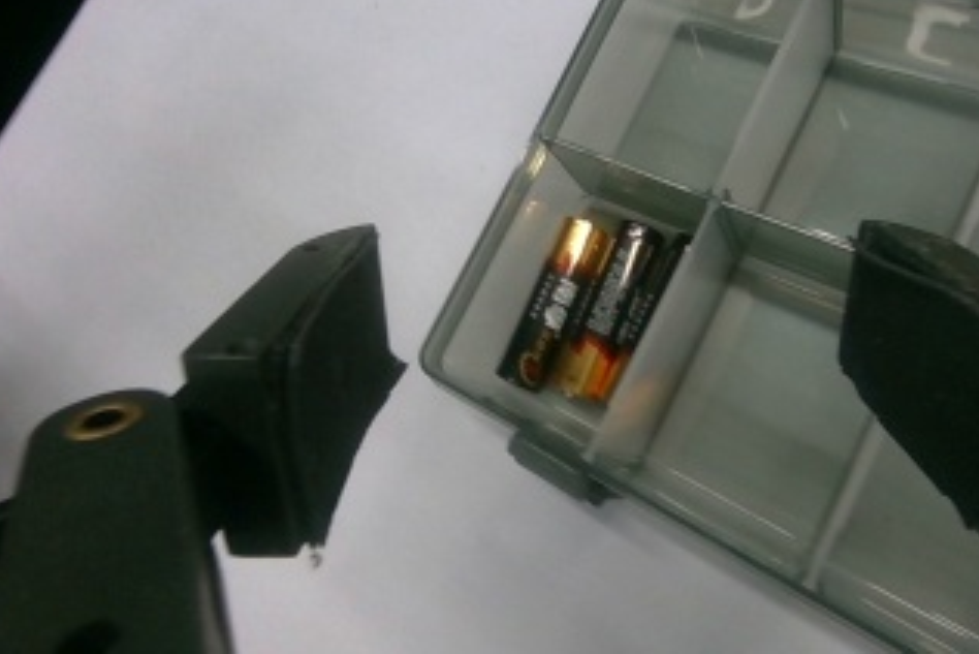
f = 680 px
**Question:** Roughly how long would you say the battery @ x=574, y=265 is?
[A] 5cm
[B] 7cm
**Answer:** [A]

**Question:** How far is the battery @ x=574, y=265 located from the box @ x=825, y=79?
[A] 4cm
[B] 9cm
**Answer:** [B]

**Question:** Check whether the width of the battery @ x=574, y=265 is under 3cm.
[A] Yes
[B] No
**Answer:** [A]

